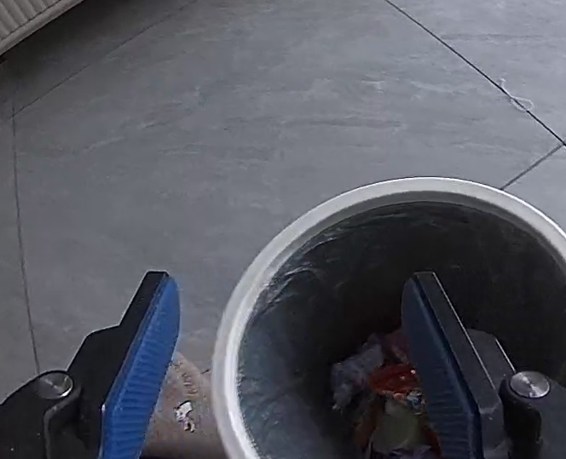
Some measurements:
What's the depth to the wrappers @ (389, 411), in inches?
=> The wrappers @ (389, 411) sits about 17.5 inches away.
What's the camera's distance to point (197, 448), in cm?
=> Roughly 50.7 centimeters.
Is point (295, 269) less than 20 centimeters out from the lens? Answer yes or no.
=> No.
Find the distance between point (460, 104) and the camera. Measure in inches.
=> I'd estimate 28.4 inches.
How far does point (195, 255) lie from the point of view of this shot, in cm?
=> 72.9 centimeters, roughly.
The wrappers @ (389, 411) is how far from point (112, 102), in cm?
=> Somewhere around 80.4 centimeters.
